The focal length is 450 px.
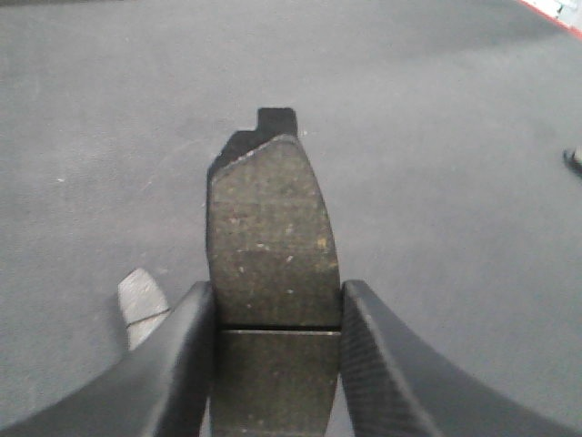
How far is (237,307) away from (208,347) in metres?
0.012

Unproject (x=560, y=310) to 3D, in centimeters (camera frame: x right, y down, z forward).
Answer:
(25.3, 10.1, 40.5)

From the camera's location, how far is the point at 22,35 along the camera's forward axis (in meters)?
0.653

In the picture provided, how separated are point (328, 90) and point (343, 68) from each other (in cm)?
6.9

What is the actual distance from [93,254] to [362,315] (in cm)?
35.4

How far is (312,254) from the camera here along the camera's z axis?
112mm

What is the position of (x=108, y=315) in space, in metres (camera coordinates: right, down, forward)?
(-0.136, 0.093, 0.361)

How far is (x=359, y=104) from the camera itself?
1.990 ft

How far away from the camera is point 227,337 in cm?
11.1

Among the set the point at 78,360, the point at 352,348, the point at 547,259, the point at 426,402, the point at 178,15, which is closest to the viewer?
the point at 426,402

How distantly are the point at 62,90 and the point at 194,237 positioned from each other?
0.295 m

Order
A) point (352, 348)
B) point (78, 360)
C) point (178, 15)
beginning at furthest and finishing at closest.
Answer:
point (178, 15)
point (78, 360)
point (352, 348)

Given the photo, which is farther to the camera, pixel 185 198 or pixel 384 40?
pixel 384 40

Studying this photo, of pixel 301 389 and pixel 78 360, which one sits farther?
pixel 78 360

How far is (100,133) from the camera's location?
51.5cm

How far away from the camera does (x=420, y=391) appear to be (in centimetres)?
7.0

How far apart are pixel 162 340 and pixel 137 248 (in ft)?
1.105

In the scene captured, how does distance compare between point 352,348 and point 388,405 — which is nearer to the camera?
point 388,405

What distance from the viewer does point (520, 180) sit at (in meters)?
0.523

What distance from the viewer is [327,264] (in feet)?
0.368

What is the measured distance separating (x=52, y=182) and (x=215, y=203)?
404 millimetres

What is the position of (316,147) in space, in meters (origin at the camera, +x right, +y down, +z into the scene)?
(0.044, -0.061, 0.533)

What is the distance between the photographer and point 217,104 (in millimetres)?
576
